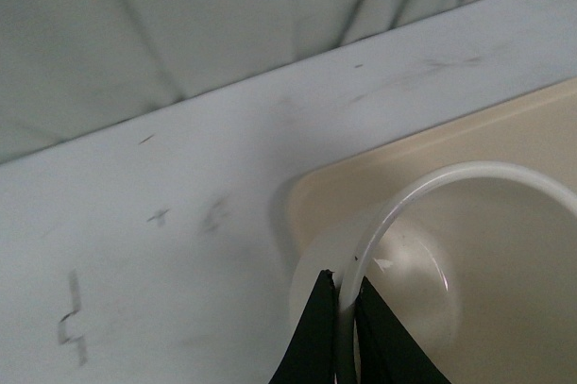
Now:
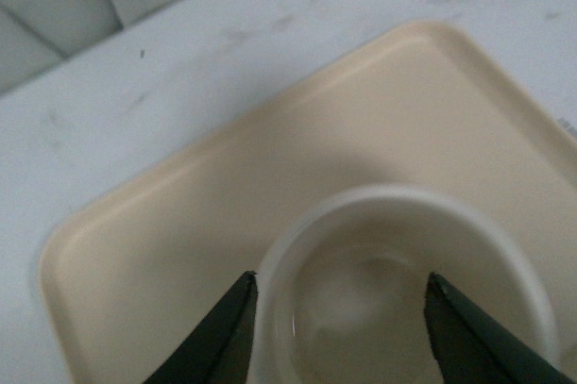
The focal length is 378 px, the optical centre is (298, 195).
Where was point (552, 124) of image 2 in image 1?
out of view
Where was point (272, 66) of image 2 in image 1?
[464, 92]
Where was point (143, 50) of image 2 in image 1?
[359, 64]
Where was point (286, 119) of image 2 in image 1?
[477, 133]
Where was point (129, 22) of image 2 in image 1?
[349, 42]
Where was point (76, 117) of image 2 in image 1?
[305, 104]
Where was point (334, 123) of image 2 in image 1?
[517, 142]
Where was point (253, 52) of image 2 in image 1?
[448, 79]
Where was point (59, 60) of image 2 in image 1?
[294, 61]
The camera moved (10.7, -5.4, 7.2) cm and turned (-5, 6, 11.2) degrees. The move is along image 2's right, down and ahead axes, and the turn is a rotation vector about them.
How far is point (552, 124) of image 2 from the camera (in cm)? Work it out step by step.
In image 1: out of view, so can't triangulate
Depth ≈ 21.9 cm
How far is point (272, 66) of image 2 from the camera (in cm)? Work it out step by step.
In image 1: (464, 92)
Lens distortion: small
Corrected for the turn = (464, 92) rotated by (5, -6, -11.2) degrees = (397, 34)
Disparity in x = 397 − 272 = 125 px
Pixels from centre = 397 − 298 = 99 px
Depth = (focal length × move right − pixels from centre × move ahead) ÷ disparity = (378 × 10.7 − 99 × 7.2) ÷ 125 = (4044.6 − 712.8) ÷ 125 = 3331.8 ÷ 125 = 26.7 cm
